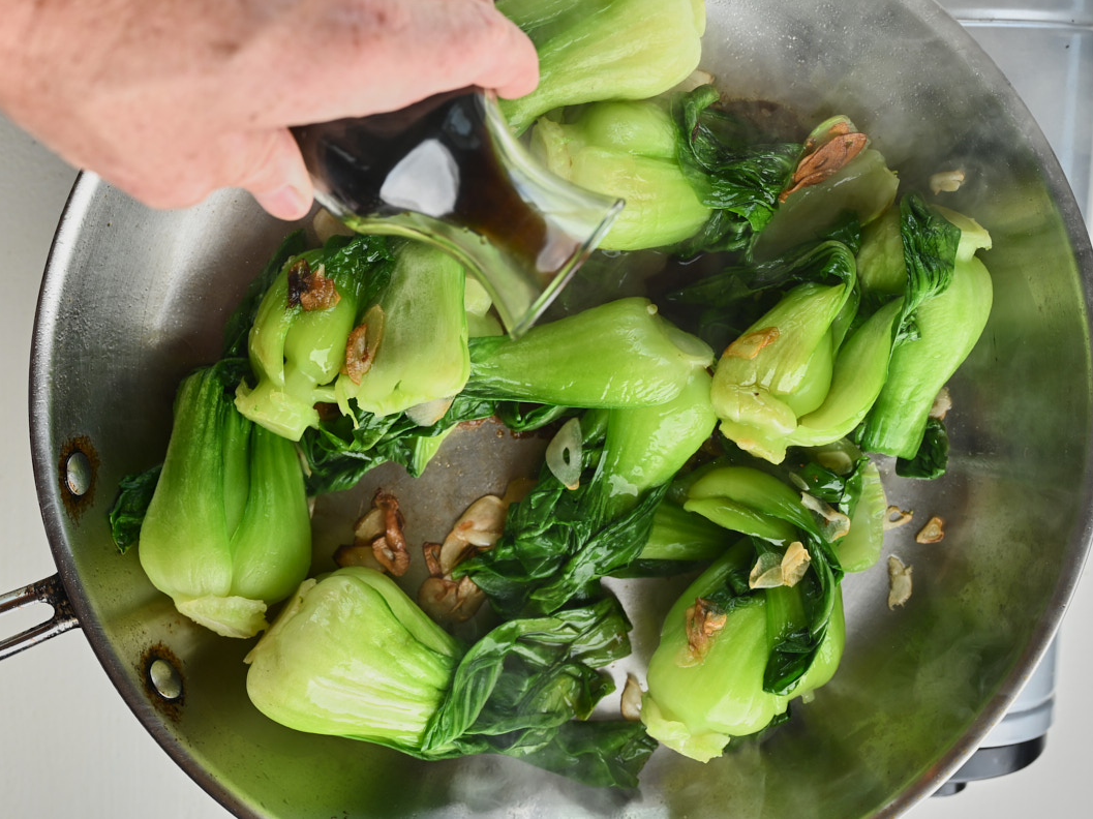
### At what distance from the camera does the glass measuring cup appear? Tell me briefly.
About 0.214 metres from the camera.

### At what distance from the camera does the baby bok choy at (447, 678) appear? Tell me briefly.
About 0.303 metres from the camera.

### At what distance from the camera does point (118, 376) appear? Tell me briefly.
About 0.304 metres from the camera.

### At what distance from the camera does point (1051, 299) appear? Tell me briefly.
About 0.285 metres from the camera.

